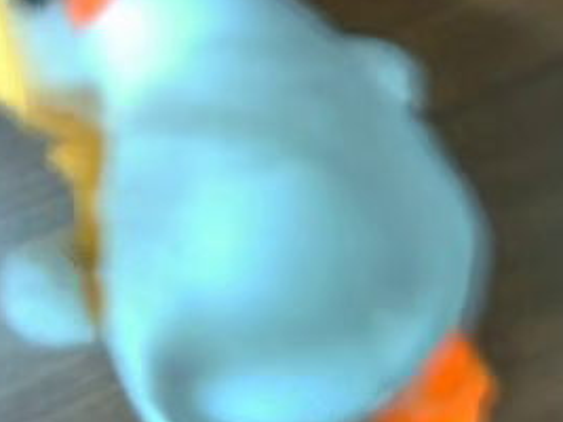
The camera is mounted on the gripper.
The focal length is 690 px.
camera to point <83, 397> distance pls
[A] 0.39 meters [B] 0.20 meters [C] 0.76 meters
B
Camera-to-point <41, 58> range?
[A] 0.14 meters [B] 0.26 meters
A
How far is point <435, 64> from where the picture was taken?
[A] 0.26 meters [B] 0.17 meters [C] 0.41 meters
B
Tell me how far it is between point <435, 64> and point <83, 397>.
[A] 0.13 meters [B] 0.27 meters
A
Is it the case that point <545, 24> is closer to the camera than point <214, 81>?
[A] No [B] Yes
A
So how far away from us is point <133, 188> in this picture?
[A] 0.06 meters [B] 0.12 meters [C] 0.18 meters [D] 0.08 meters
B
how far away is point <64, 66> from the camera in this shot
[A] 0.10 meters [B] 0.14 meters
B
